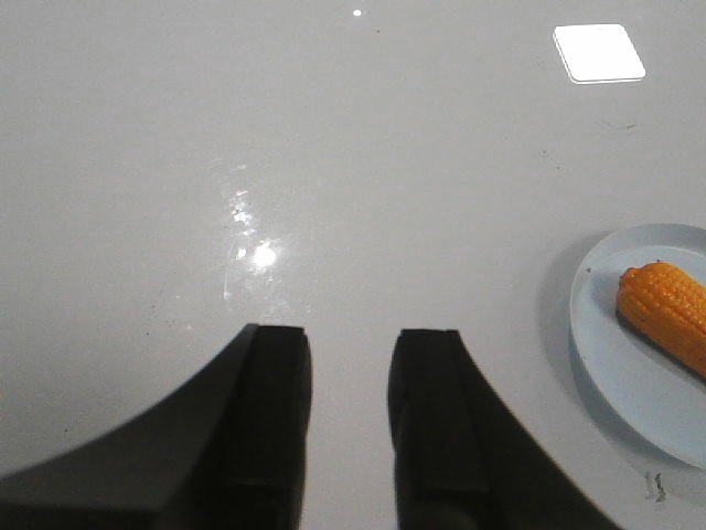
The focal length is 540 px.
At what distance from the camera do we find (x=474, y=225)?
1.463 feet

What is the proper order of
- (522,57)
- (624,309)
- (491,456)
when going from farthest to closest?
1. (522,57)
2. (624,309)
3. (491,456)

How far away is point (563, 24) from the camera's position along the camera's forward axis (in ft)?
1.925

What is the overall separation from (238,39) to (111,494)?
1.809 feet

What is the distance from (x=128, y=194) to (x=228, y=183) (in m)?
0.081

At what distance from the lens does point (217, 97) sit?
50.8cm

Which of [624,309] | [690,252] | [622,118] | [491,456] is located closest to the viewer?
[491,456]

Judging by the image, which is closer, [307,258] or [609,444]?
[609,444]

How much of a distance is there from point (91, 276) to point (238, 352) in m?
0.352

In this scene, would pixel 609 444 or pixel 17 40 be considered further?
pixel 17 40

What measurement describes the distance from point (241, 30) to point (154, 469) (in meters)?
0.558

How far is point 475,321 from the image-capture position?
0.402 meters

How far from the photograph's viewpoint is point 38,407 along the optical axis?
35.6cm

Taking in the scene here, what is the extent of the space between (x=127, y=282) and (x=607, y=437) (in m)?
0.354

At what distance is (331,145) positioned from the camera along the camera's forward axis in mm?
485

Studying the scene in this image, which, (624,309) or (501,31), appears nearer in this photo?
(624,309)

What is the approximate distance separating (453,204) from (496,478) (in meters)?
0.394

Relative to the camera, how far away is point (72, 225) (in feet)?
1.407

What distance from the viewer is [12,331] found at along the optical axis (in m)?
0.382

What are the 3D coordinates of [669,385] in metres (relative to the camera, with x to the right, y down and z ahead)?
(0.219, 0.101, 0.380)

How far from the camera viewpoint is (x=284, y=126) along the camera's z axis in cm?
49.3

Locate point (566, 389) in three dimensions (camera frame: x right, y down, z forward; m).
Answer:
(0.148, 0.103, 0.378)

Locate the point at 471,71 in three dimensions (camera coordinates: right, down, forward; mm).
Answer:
(118, -169, 543)
